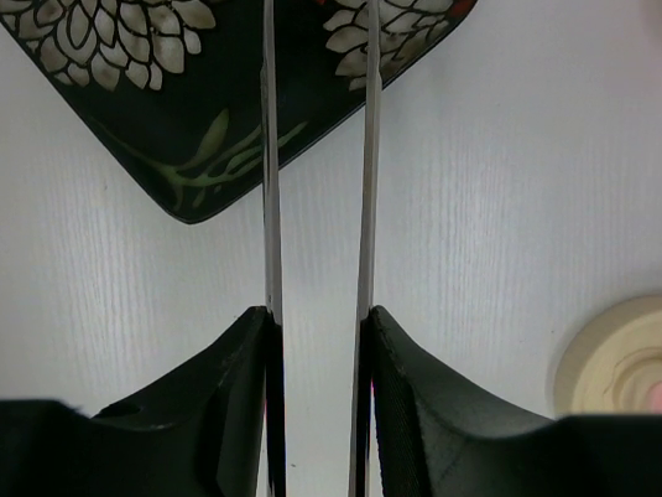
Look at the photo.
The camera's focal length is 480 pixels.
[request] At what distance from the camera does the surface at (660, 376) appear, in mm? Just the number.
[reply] 292
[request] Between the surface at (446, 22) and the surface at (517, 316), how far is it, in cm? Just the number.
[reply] 17.2
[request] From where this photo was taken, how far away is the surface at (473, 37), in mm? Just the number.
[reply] 260
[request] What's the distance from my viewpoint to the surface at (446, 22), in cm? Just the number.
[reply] 23.1
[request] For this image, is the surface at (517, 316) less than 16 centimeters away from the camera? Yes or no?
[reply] no
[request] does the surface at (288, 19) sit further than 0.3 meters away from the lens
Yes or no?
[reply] no
